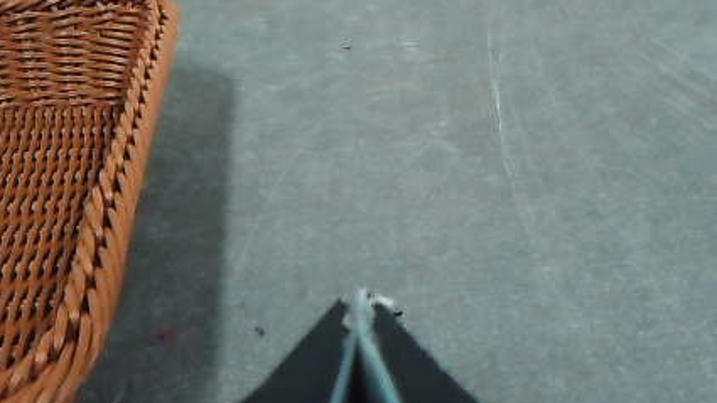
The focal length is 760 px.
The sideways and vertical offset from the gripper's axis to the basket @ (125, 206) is 79 millimetres to the left and 30 millimetres down.
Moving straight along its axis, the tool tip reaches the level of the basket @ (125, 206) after 115 millimetres.
